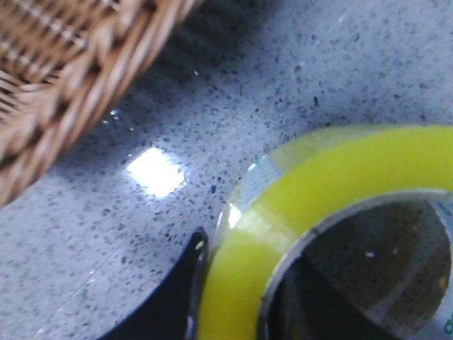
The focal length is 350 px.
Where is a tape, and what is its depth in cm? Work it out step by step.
Pixel: (333, 169)
Edges: (205, 287), (431, 126)
Size in pixels = √((431 − 205)² + (287 − 126)²) = 277 px
Actual size ≈ 7.0 cm
Distance from the camera = focal length × actual size ÷ size in pixels = 350 × 7.0 ÷ 277 = 8.8 cm
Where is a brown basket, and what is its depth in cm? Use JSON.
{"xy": [43, 51], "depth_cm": 14.3}
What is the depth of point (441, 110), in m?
0.157
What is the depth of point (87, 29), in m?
0.141
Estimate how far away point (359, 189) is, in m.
0.081
